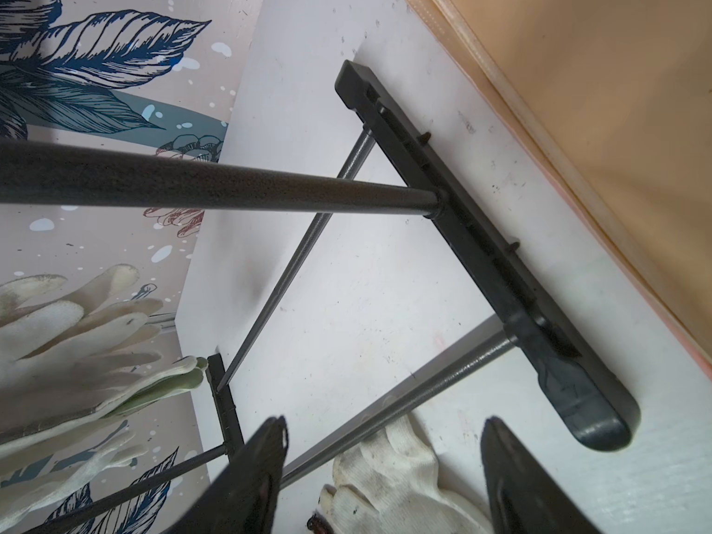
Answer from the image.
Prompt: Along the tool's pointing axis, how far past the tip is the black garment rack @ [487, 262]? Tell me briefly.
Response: 105 mm ahead.

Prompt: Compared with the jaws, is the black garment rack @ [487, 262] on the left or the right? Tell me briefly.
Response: Easy: right.

